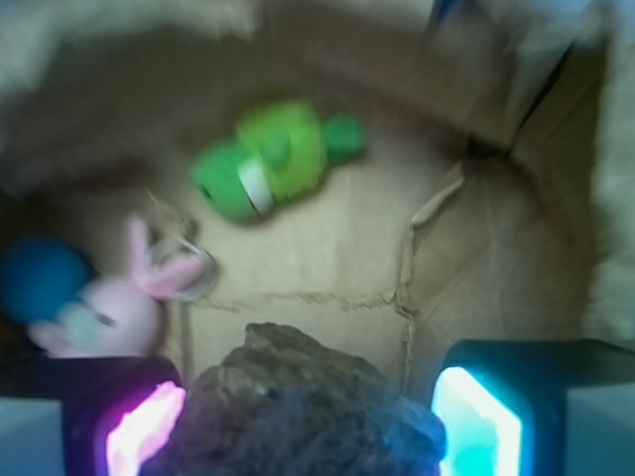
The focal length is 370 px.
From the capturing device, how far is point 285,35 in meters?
0.135

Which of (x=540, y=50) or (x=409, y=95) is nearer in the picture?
(x=540, y=50)

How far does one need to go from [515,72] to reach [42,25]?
135mm

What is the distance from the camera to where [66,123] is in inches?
6.08

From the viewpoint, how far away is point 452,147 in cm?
19.0

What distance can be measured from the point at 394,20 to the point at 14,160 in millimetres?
170

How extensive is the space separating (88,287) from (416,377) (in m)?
0.163

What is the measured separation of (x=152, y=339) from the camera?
0.161m

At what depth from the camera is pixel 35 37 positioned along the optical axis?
9.5 cm

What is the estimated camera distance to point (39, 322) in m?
0.151

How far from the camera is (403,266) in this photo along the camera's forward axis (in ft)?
0.604

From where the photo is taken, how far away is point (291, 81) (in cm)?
16.2

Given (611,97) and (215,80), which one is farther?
(215,80)

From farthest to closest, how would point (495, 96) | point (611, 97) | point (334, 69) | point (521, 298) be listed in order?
point (521, 298) → point (334, 69) → point (495, 96) → point (611, 97)

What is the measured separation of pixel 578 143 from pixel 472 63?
0.124 ft

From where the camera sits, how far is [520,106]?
115 millimetres

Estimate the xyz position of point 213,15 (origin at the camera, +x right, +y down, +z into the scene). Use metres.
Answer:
(-0.033, -0.072, 0.116)

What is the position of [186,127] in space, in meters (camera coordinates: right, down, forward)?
(-0.064, -0.054, 0.179)

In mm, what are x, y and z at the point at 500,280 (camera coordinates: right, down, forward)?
(89, 21, 182)

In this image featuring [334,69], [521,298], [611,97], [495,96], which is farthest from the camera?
[521,298]

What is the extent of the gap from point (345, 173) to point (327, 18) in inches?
3.25

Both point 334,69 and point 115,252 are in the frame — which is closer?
point 334,69

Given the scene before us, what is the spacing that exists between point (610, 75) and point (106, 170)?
20.3 cm
